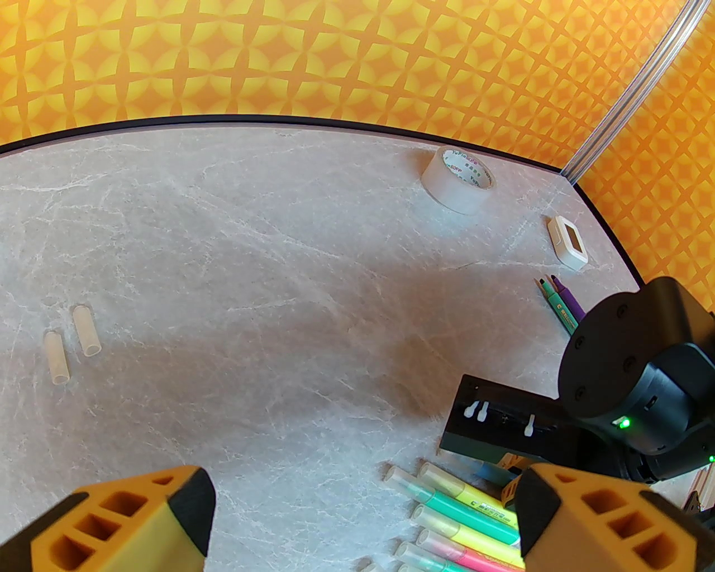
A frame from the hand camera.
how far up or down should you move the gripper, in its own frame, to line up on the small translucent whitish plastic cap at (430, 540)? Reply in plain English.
It's 17.1cm down in the gripper's frame.

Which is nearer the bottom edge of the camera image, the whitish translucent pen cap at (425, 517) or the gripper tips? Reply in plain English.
The whitish translucent pen cap at (425, 517) is closer to the bottom edge than the gripper tips.

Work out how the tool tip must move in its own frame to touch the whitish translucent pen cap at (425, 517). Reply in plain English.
Go 5.9cm to the right, 16.2cm down and 7.3cm forward.

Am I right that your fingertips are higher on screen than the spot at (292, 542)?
Yes.

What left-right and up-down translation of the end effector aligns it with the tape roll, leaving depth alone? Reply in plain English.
Slide 14.0cm to the right and 2.1cm up.

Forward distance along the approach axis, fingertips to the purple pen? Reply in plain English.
About 32.1cm, forward only.

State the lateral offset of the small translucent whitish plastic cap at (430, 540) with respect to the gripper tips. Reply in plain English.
6.1cm to the right, approximately.

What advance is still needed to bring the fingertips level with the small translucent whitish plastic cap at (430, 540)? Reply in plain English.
That'd be 5.6cm.

